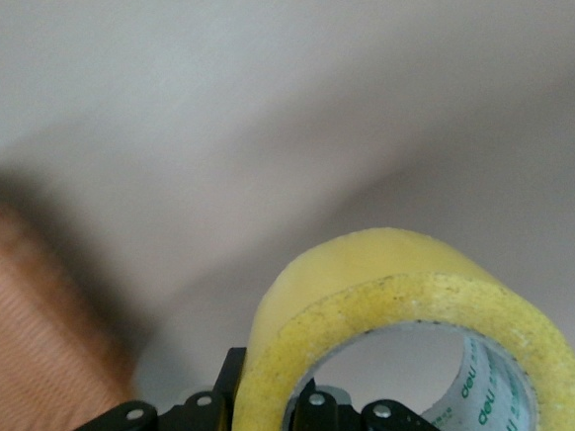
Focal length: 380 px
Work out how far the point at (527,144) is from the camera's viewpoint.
0.259 meters
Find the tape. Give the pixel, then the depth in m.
(408,320), 0.108 meters
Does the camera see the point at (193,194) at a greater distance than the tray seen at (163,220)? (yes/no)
Not in frame
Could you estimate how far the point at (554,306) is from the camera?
0.307 meters
